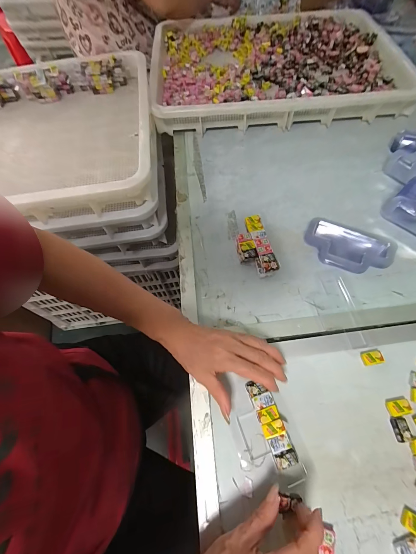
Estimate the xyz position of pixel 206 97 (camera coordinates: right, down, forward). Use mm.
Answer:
(2, -428, 623)

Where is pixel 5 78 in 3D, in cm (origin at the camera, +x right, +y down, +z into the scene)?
(-48.6, -47.5, 65.7)

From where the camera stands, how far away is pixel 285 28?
0.780 metres

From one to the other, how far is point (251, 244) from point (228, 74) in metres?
0.545

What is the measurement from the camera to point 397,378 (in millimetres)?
311

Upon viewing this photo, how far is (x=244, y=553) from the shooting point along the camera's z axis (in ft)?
0.667

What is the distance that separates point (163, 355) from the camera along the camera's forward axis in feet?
1.655

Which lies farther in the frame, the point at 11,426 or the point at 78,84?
the point at 78,84

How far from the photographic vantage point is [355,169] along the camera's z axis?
525 mm

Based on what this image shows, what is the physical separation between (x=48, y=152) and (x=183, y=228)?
37.2cm

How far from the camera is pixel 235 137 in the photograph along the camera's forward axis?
621mm

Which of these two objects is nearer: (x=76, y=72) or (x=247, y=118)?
(x=247, y=118)

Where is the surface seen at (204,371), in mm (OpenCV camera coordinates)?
(-3, 116, 293)

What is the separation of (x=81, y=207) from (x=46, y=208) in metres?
0.060

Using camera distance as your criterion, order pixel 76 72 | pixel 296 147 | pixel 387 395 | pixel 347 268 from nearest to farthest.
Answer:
pixel 387 395 < pixel 347 268 < pixel 296 147 < pixel 76 72

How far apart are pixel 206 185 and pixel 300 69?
472 millimetres

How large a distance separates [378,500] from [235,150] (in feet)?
2.145

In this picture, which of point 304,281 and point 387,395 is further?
point 304,281

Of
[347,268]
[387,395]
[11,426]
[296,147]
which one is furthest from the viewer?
[296,147]

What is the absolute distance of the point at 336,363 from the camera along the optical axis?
0.329 meters

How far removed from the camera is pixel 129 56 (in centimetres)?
66.1

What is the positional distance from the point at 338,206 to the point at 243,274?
9.39 inches

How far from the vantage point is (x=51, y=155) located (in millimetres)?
580
